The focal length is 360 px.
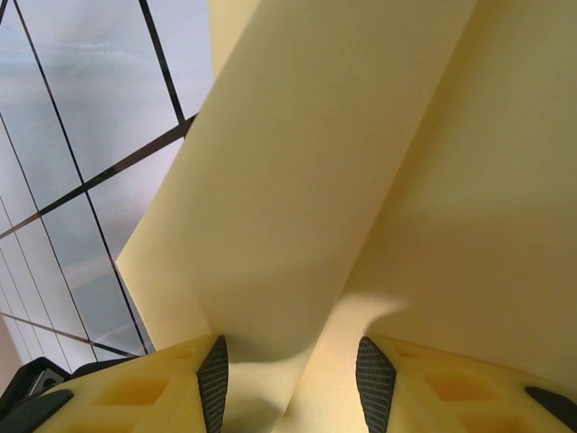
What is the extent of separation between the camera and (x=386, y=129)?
72 millimetres

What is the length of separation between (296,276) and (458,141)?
1.84 inches

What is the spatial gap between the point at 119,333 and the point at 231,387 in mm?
134

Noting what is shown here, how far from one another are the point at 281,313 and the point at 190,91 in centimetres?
7.0

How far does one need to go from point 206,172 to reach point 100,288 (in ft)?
0.534

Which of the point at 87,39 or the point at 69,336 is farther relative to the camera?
the point at 69,336

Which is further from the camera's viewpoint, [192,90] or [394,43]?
[192,90]

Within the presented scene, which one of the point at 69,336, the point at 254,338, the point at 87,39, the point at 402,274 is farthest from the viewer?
the point at 69,336

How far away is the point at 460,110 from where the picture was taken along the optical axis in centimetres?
6.2

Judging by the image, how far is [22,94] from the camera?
0.203m

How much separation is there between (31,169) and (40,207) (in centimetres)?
2.7

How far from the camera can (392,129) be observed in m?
0.071

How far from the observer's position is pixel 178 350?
0.080m

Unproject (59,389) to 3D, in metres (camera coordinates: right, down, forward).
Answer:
(-0.042, 0.031, 0.064)

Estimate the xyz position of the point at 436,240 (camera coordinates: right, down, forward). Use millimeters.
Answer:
(30, 5, 72)

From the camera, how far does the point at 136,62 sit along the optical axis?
12.1 centimetres

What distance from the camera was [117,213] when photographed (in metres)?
0.166

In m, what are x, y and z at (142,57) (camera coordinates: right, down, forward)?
(-0.048, -0.053, 0.118)

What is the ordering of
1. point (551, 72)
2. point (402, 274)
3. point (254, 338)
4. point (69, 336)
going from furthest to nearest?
point (69, 336)
point (254, 338)
point (402, 274)
point (551, 72)

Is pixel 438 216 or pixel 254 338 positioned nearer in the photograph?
pixel 438 216

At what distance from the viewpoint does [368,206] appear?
7.8 centimetres

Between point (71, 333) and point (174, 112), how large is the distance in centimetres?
26.4

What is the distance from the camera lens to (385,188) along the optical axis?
75 millimetres
